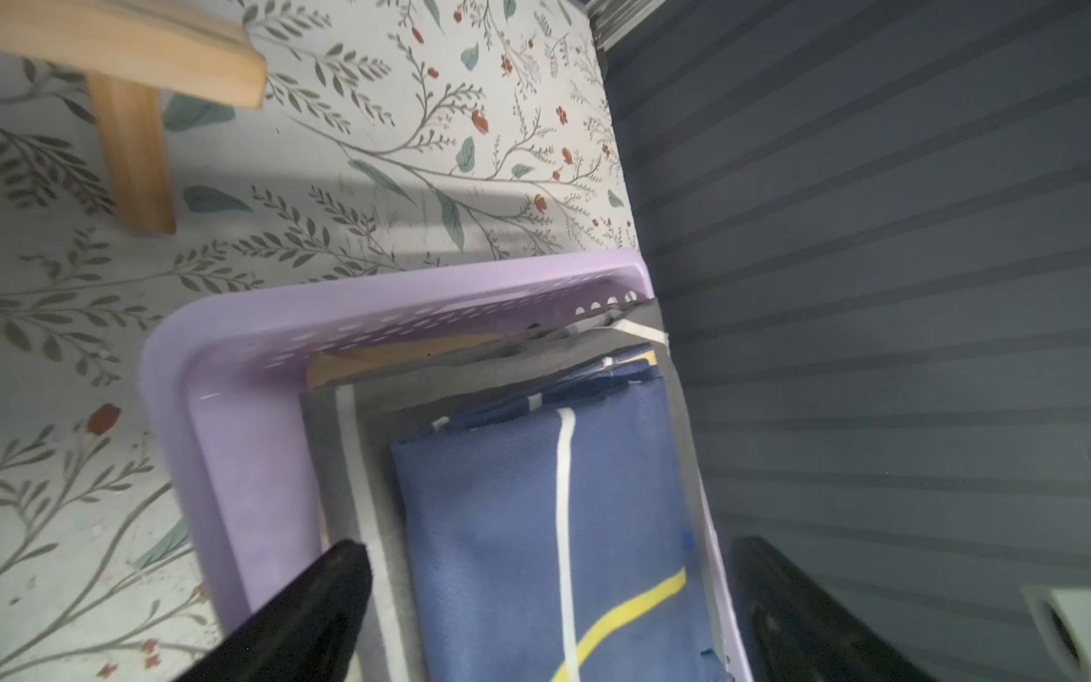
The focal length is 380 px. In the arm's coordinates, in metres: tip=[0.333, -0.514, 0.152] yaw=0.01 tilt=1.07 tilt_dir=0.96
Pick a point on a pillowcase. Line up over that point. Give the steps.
Pillowcase: pixel (501, 501)
Going straight down, the gripper lands at: (445, 537)
Error right in the image ≈ 0.021 m
Error up in the image ≈ 0.009 m
Image right, in the arm's axes = (cos(yaw), sin(yaw)) = (cos(0.01), sin(0.01)) = (1.000, 0.010)
Image up, in the arm's axes = (-sin(yaw), cos(yaw)) = (-0.010, 1.000)
Move = error right × image right + error up × image up = 0.021 × (1.000, 0.010) + 0.009 × (-0.010, 1.000) = (0.021, 0.009) m
Target = tip + move = (0.333, -0.514) + (0.021, 0.009) = (0.354, -0.505) m
Length of the move = √(0.021² + 0.009²) = 0.023 m
Already lined up (within 0.02 m)? 0.023 ≥ 0.02, so no
